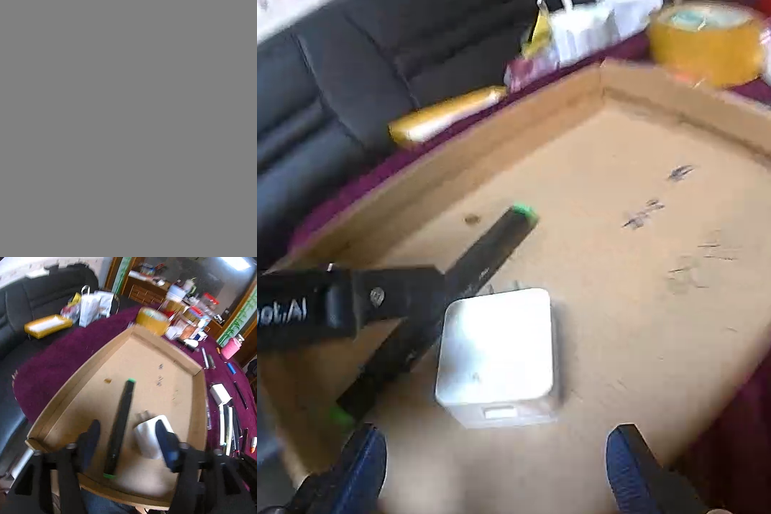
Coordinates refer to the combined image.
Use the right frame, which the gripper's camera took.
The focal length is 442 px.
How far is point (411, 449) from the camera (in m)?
0.180
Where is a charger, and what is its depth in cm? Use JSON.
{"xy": [498, 356], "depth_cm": 16.6}
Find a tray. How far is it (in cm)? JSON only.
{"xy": [670, 359], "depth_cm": 17.2}
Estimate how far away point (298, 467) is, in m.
0.141
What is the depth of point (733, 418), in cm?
15.3
